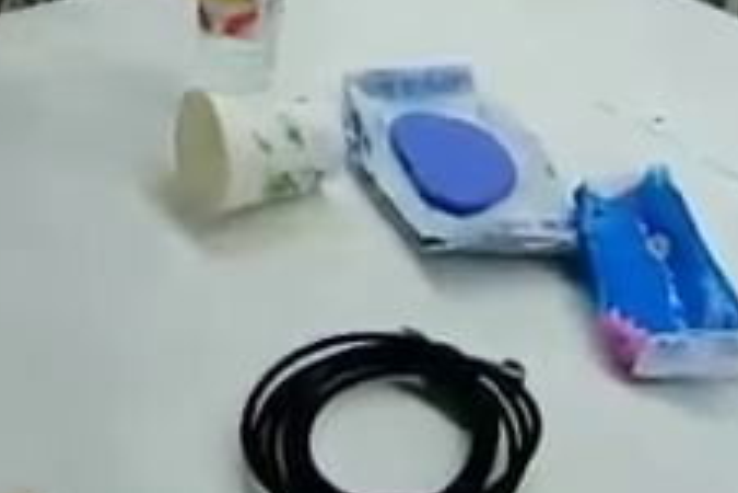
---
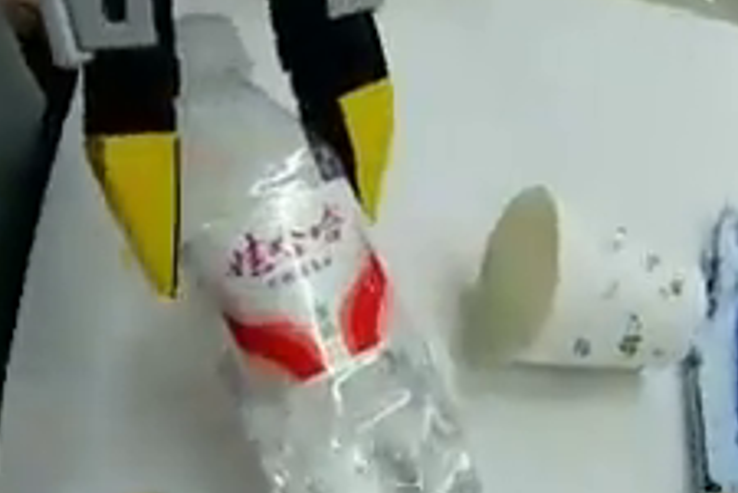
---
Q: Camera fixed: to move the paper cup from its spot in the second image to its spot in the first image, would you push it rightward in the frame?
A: No.
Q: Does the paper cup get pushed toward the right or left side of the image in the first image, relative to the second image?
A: Left.
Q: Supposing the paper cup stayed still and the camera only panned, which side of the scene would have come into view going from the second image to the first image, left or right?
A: Right.
